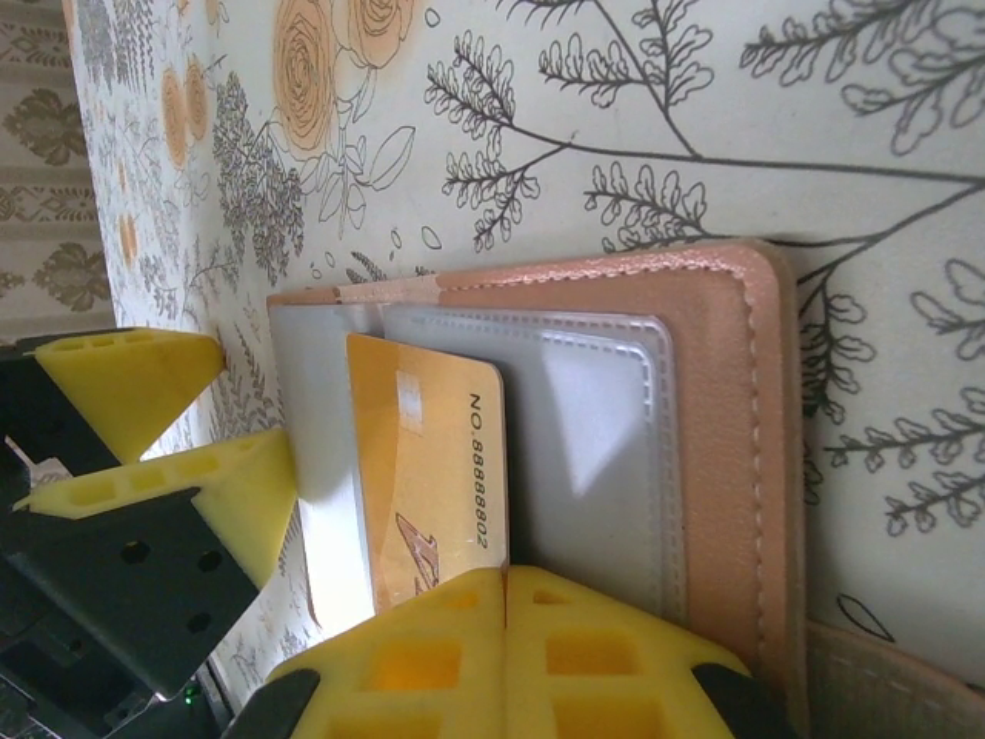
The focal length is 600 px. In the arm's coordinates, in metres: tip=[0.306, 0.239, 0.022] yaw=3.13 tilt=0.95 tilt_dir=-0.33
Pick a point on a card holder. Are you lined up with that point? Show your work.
Card holder: pixel (714, 461)
Going straight down, the gripper lands at: (552, 577)
Offset right in the picture ≈ 0.032 m
Offset up in the picture ≈ 0.030 m
Picture right, in the arm's axes = (cos(yaw), sin(yaw)) = (cos(3.13), sin(3.13)) = (-1.000, 0.012)
Picture up, in the arm's axes = (-sin(yaw), cos(yaw)) = (-0.012, -1.000)
Move = offset right · picture right + offset up · picture up = 0.032 · (-1.000, 0.012) + 0.030 · (-0.012, -1.000) = (-0.032, -0.030) m
Goal = tip + move = (0.306, 0.239) + (-0.032, -0.030) = (0.274, 0.209) m
Length of the move = √((-0.032)² + (-0.030)²) = 0.044 m
Lined up (within 0.02 m)? 0.044 ≥ 0.02, so no
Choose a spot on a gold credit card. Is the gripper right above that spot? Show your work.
Gold credit card: pixel (424, 461)
Going straight down, the gripper lands at: (552, 577)
Offset right in the picture ≈ -0.026 m
Offset up in the picture ≈ 0.016 m
Picture right, in the arm's axes = (cos(yaw), sin(yaw)) = (cos(3.13), sin(3.13)) = (-1.000, 0.012)
Picture up, in the arm's axes = (-sin(yaw), cos(yaw)) = (-0.012, -1.000)
Move = offset right · picture right + offset up · picture up = -0.026 · (-1.000, 0.012) + 0.016 · (-0.012, -1.000) = (0.026, -0.016) m
Goal = tip + move = (0.306, 0.239) + (0.026, -0.016) = (0.332, 0.223) m
Length of the move = √(0.026² + (-0.016)²) = 0.031 m
Lined up (within 0.02 m)? 0.031 ≥ 0.02, so no
